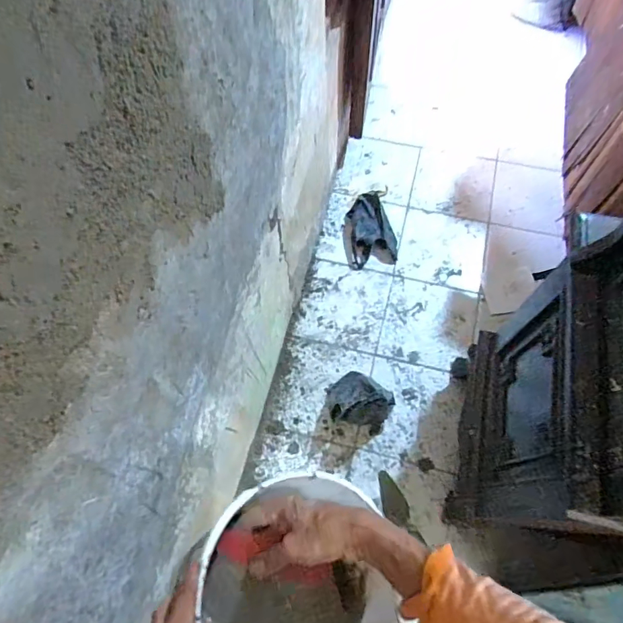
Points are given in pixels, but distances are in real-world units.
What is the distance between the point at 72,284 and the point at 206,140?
0.309m

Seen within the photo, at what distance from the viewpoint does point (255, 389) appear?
1.288 m

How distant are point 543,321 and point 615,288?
0.269m

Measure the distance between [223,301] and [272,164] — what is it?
0.319 m

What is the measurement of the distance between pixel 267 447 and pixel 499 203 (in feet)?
3.956

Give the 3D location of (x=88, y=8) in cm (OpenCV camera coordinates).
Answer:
(-18.5, -25.2, 38.0)

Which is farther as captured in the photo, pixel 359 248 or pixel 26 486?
pixel 359 248

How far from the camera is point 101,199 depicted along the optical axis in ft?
1.494

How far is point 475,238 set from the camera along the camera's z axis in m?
1.669

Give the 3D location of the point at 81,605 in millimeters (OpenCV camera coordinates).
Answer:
(-300, 383, 595)

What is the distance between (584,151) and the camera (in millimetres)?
1375

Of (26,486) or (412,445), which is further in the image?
(412,445)

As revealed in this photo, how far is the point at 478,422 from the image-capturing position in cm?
114.1

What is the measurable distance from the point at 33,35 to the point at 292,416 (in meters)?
1.220

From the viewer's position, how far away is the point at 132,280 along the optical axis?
54.4 centimetres

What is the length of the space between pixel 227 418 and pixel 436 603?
2.361ft

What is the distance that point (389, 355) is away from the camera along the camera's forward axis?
1498mm

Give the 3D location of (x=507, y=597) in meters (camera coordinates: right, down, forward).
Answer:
(0.171, 0.249, 0.399)

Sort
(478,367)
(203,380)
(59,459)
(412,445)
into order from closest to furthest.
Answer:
(59,459)
(203,380)
(478,367)
(412,445)

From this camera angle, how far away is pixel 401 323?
1538 mm

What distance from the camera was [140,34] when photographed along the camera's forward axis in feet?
1.496

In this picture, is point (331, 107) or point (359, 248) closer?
point (331, 107)

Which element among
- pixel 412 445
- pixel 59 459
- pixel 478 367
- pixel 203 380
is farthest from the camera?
pixel 412 445
